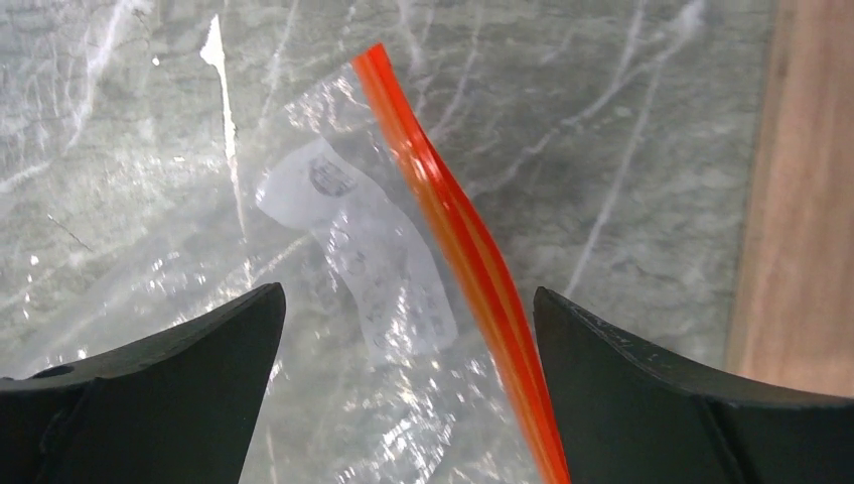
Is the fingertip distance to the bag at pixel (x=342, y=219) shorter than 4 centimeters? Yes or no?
no
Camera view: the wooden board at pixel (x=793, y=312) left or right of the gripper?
For the wooden board at pixel (x=793, y=312), it's right.
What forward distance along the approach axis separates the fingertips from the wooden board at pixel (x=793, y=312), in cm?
5.2 centimeters.
